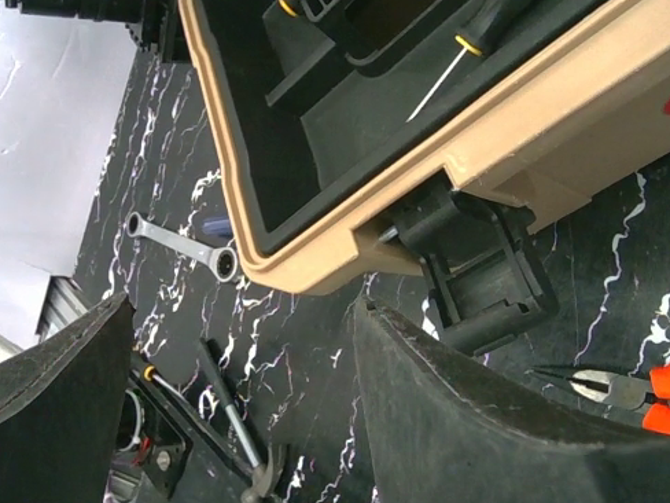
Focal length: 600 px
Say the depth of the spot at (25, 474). 73 millimeters, roughly.
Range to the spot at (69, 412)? About 92 millimeters from the camera.
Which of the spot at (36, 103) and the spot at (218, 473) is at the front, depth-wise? The nearer one is the spot at (218, 473).
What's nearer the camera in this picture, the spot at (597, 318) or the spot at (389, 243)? The nearer one is the spot at (389, 243).
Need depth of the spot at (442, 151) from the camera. Close to 235 millimeters.
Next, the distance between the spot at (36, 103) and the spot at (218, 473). approx 533 millimeters
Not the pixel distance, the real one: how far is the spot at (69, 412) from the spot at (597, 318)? Somewhere around 330 millimeters.
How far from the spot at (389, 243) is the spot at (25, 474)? It comes to 216 millimeters.
